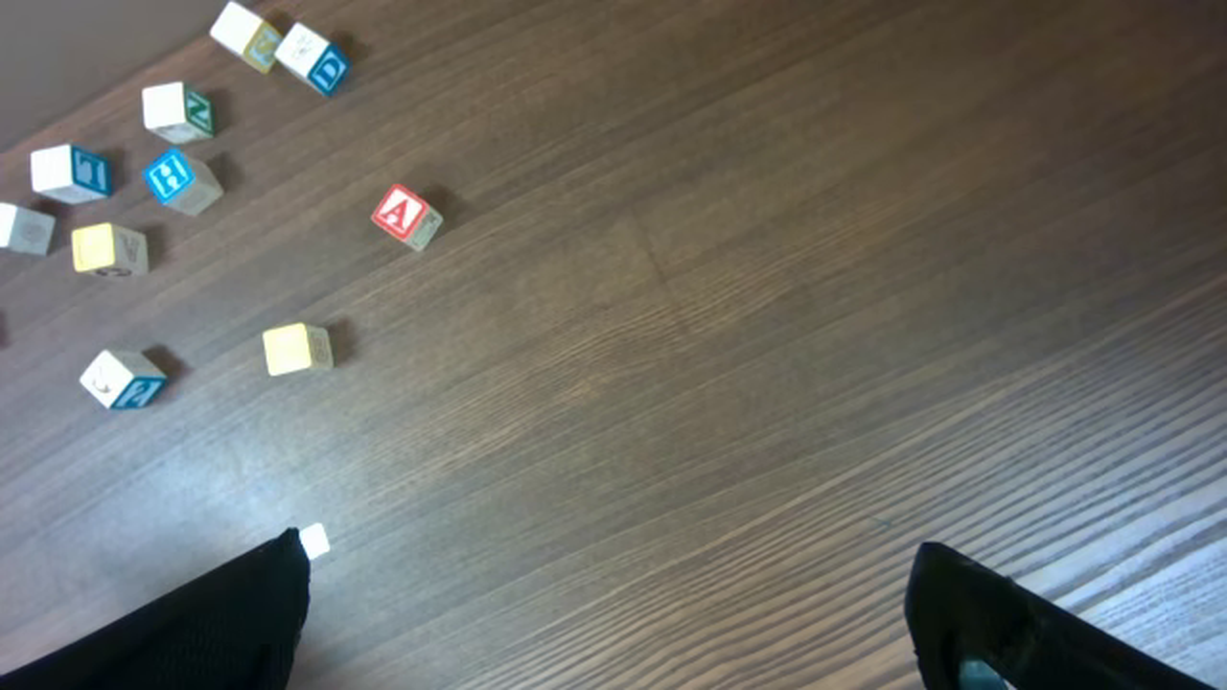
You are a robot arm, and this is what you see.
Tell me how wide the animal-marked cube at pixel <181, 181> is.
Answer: ~1.5 inches
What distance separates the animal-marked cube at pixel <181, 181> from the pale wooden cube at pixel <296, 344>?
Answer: ~5.8 inches
